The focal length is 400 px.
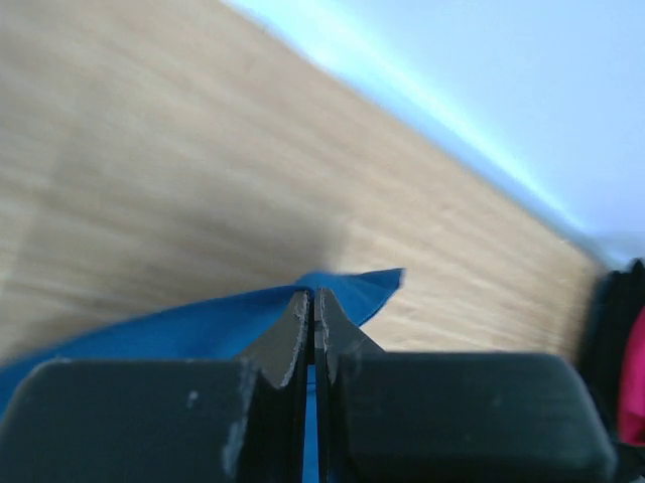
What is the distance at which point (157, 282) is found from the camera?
0.814 ft

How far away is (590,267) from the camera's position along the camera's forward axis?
0.605 m

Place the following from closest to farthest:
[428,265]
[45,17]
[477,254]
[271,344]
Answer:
1. [271,344]
2. [45,17]
3. [428,265]
4. [477,254]

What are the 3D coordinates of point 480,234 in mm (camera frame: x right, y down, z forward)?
(175, -10, 440)

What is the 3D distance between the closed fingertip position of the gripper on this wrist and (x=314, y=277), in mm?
164

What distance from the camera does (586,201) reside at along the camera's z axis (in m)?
0.501

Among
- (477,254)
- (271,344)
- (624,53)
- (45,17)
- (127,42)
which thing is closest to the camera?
(271,344)

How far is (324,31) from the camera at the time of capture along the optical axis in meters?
0.315

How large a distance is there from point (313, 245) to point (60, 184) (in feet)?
0.565

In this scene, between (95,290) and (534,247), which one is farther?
(534,247)

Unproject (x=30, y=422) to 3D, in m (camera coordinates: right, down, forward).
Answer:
(-0.023, 0.014, 0.030)

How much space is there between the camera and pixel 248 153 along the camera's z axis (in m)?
0.279

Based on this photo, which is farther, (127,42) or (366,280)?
(366,280)

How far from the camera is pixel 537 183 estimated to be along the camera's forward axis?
1.605 feet

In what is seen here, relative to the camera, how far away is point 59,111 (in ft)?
0.705

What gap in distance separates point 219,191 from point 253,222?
0.033m

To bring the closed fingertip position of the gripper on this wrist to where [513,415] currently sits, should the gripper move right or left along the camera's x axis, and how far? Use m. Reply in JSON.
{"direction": "right", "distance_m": 0.019}

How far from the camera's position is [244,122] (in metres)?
0.277

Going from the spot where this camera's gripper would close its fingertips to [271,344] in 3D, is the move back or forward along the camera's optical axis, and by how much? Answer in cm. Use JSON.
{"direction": "back", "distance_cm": 6.1}

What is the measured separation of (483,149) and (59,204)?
40.0 centimetres

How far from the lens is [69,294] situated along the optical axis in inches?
8.70

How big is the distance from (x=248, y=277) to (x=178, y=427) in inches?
10.10

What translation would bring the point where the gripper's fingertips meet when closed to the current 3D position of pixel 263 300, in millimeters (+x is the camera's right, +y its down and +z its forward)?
(-40, 23, 136)

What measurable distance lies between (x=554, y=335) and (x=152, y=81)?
1.893 feet

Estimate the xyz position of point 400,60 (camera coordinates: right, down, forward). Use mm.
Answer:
(65, -155, 333)

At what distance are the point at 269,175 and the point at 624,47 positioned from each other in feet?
0.830
